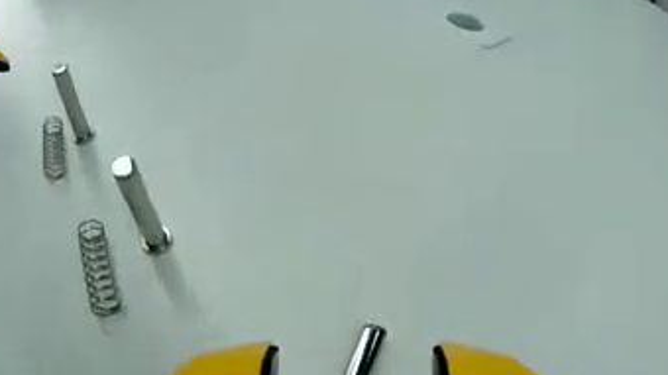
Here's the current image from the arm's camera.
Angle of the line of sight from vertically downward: 41°
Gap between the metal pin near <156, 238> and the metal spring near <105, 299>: 2 centimeters
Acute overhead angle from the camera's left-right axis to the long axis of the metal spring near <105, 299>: 59°
